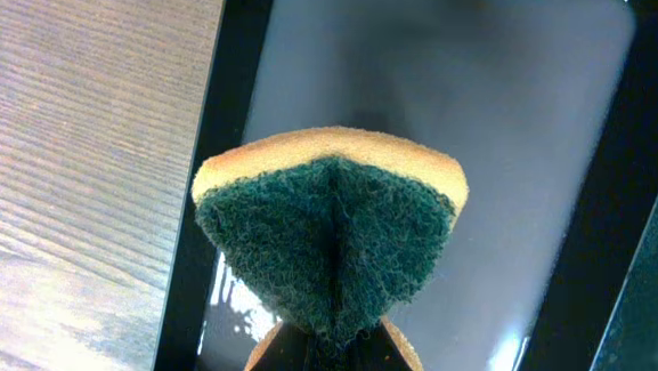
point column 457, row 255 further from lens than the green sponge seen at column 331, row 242 yes
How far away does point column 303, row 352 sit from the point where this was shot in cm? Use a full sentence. In this image, the depth of point column 303, row 352 is roughly 6.5cm.
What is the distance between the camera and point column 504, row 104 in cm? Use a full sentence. Seen from the camera, point column 504, row 104 lies at a depth of 18.1cm.
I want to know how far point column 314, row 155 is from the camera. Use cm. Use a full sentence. Along the camera's viewing axis, point column 314, row 155 is 7.4cm out.
